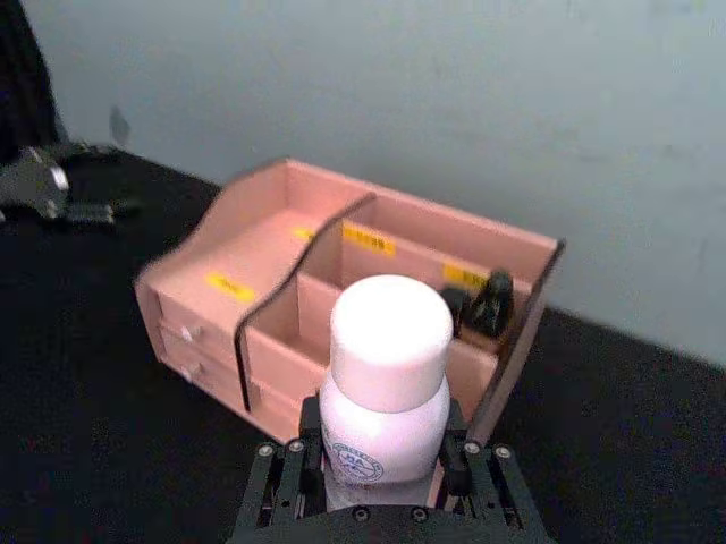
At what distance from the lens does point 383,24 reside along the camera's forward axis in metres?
0.453

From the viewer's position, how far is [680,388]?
0.400m

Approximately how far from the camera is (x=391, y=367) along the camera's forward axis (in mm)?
110

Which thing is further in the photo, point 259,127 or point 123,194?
point 123,194

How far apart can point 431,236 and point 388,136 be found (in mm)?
177

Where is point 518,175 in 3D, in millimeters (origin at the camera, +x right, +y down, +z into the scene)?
(160, -98, 450)

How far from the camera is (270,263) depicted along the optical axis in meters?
0.392

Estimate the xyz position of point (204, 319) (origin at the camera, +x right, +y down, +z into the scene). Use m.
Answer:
(-0.116, 0.035, 0.332)

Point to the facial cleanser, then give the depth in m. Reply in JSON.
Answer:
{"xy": [386, 384], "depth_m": 0.114}

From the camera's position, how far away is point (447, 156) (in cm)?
48.4

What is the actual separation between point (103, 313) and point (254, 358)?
0.228 meters

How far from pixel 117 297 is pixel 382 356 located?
0.448m

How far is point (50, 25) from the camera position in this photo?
77.6 cm

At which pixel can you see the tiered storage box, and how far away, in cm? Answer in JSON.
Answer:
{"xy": [262, 243], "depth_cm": 42.0}

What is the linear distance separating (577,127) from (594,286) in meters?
0.164

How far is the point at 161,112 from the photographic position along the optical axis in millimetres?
719

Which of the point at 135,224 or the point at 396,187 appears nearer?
the point at 396,187

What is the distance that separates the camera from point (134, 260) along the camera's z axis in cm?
53.2

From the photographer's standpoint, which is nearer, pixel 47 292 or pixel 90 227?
pixel 90 227
